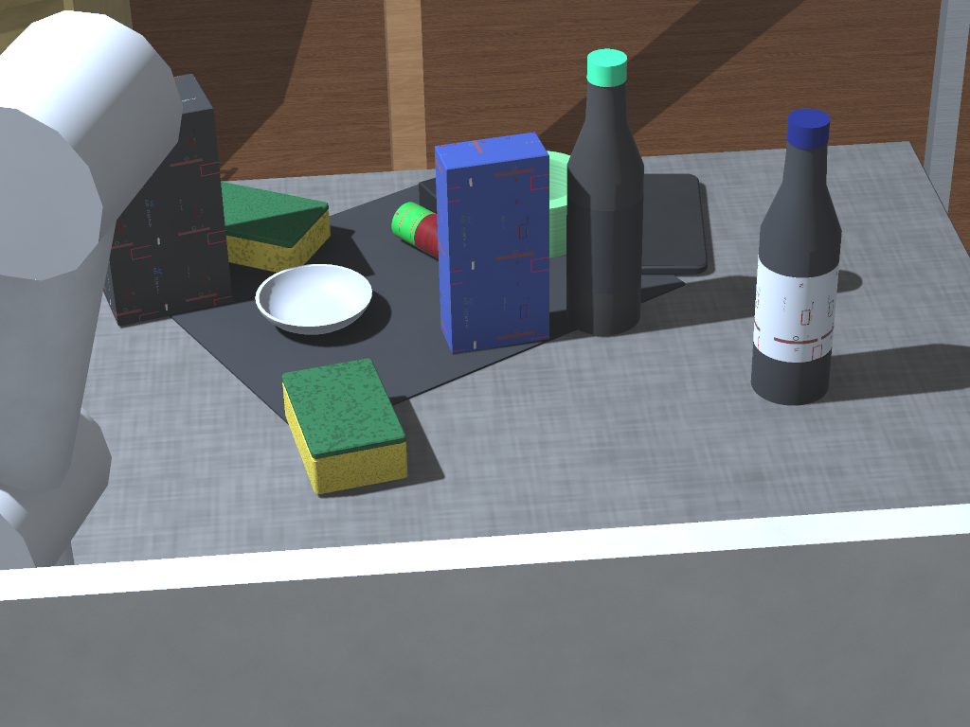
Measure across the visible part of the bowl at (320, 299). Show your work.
Actual size ~ 9.2 cm
Edge pixels: (256, 299), (369, 299)
Size in pixels = 369 - 256 = 113 px
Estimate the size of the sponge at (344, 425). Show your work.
Actual size ~ 7.9 cm
Edge pixels: (293, 435), (396, 416)
Size in pixels = sqrt((396 - 293)**2 + (435 - 416)**2) = 105 px
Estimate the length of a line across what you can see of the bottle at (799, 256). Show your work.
Actual size ~ 5.8 cm
Edge pixels: (759, 254), (838, 259)
Size in pixels = sqrt((838 - 759)**2 + (259 - 254)**2) = 79 px
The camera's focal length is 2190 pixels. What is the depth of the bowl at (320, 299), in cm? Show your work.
Depth = focal length * actual size / size in pixels = 2190 * 9.2 / 113 = 178.3 cm
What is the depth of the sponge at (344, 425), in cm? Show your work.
Depth = focal length * actual size / size in pixels = 2190 * 7.9 / 105 = 164.8 cm
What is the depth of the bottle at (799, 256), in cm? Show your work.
Depth = focal length * actual size / size in pixels = 2190 * 5.8 / 79 = 160.8 cm
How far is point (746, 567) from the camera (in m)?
0.93
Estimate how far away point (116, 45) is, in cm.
119.5
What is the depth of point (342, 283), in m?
1.80
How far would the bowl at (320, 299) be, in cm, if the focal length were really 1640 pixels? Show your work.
Depth = focal length * actual size / size in pixels = 1640 * 9.2 / 113 = 133.5 cm
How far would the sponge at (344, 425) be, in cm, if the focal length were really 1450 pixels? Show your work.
Depth = focal length * actual size / size in pixels = 1450 * 7.9 / 105 = 109.1 cm
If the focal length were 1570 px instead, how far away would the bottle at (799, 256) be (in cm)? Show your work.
Depth = focal length * actual size / size in pixels = 1570 * 5.8 / 79 = 115.3 cm
